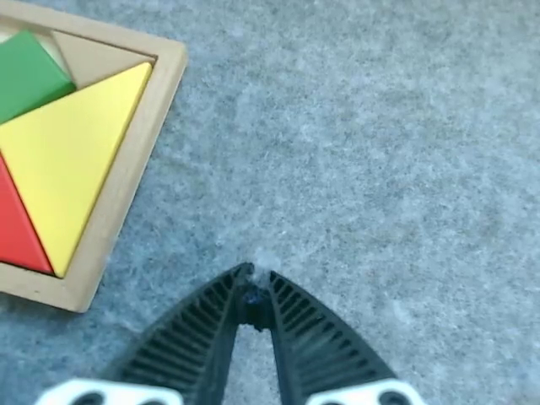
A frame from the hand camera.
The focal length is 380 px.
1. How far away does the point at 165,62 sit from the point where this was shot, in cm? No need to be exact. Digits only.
17
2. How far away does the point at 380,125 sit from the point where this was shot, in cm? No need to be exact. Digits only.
18
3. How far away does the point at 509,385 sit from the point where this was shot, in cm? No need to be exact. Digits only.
15
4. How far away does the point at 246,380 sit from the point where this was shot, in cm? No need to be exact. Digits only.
14
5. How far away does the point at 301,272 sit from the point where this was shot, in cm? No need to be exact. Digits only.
16
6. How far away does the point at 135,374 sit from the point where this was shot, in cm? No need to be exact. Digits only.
8
